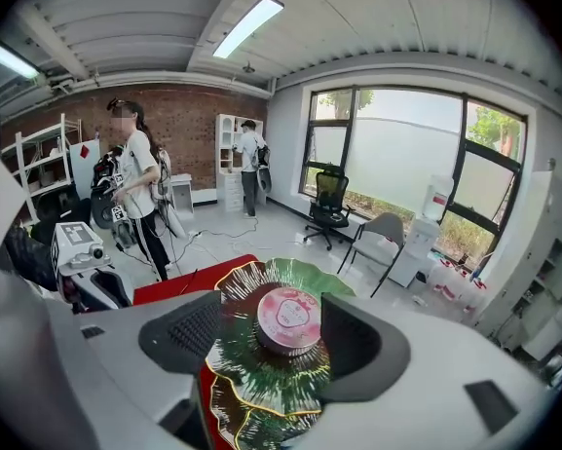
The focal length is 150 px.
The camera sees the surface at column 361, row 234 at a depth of 1.65 meters.
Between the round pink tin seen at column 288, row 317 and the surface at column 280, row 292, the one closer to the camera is the round pink tin seen at column 288, row 317.
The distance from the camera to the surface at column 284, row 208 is 3.47 meters.
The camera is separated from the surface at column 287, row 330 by 0.12 meters.
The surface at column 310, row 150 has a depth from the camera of 3.01 meters.
